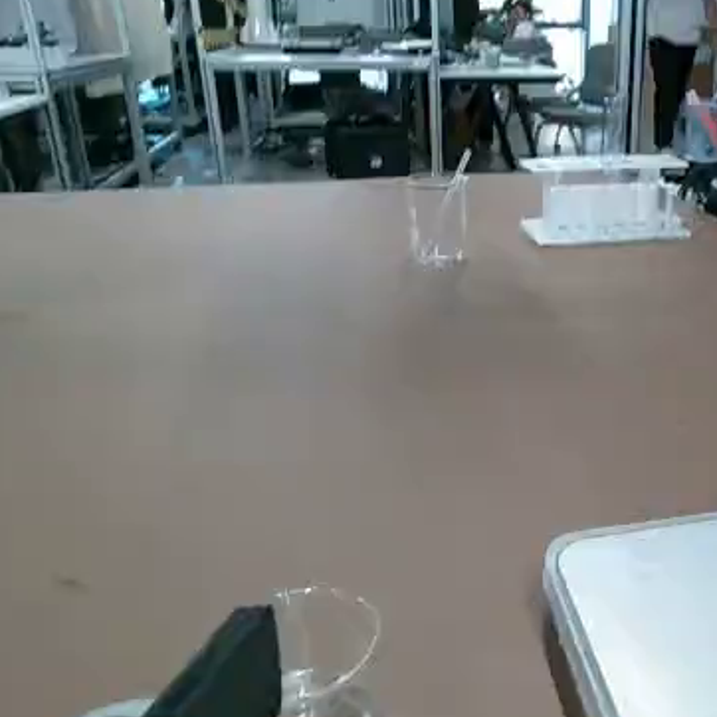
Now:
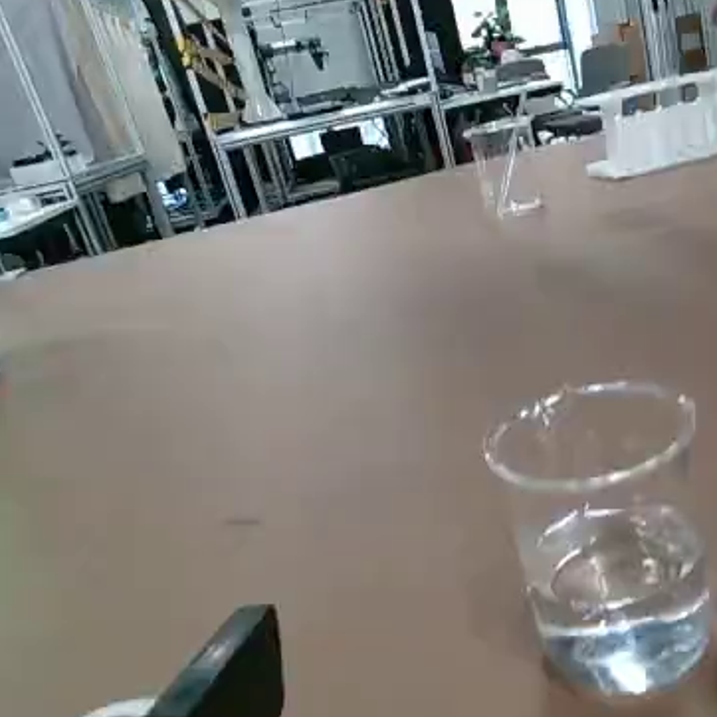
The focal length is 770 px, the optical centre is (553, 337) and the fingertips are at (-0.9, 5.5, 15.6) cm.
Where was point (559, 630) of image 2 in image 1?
out of view
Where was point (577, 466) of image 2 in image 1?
[301, 657]
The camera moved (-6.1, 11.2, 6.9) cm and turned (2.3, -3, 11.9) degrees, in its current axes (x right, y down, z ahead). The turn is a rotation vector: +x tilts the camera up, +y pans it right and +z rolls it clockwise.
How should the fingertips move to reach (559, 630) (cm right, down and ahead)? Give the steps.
Same point in image 1: out of view, so can't triangulate
Depth by eye ~ 20.8 cm
Right of the camera = (x - centre x) * depth / focal length = (559 - 553) * 20.8 / 770 = 0.2 cm
Down from the camera = (y - centre y) * depth / focal length = (630 - 337) * 20.8 / 770 = 7.9 cm
Offset = (right, down, depth) - fingertips = (0.2, 7.9, 20.8) - (-0.9, 5.5, 15.6) = (1.1, 2.4, 5.2) cm
Between the fingers? no
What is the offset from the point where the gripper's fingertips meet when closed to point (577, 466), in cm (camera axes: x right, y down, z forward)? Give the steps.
Same point in image 1: (301, 657)
Lens distortion: small
Without the rotation = (301, 657) rotated by (-2.3, 3, -11.9) degrees = (415, 731)
Parallax in y = 731 - 466 = 265 px
Pixels from centre = 731 - 337 = 394 px
Depth = (focal length * move down - pixels from centre * move ahead) / parallax = (770 * 11.2 - 394 * 6.9) / 265 = (8624 - 2718.6) / 265 = 5905.4 / 265 = 22.3 cm
Right of the camera = (x - centre x) * depth / focal length = (577 - 553) * 22.3 / 770 = 0.7 cm
Down from the camera = (y - centre y) * depth / focal length = (466 - 337) * 22.3 / 770 = 3.7 cm
Offset = (right, down, depth) - fingertips = (0.7, 3.7, 22.3) - (-0.9, 5.5, 15.6) = (1.6, -1.8, 6.7) cm
Between the fingers? no
